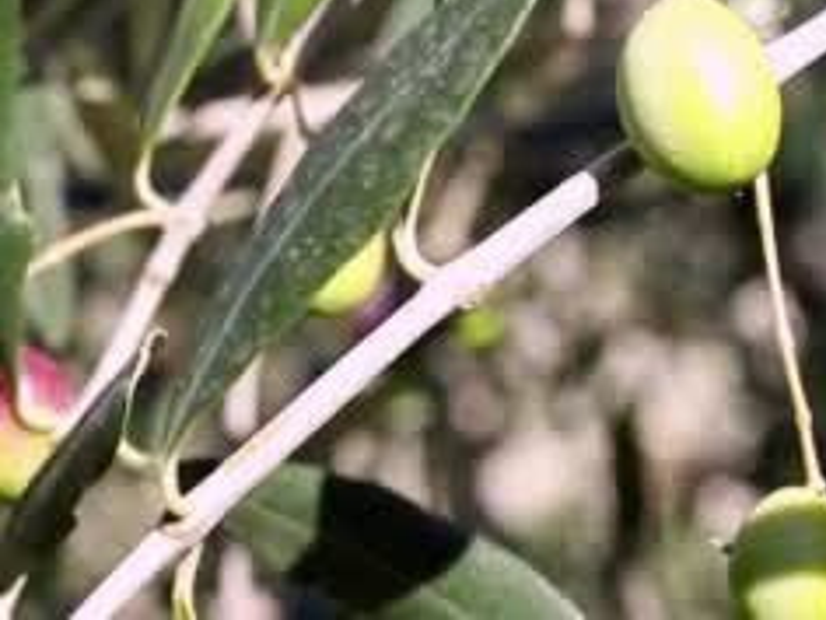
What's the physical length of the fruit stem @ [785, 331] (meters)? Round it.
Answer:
0.03 metres.
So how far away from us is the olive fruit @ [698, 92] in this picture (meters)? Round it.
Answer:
0.43 metres.
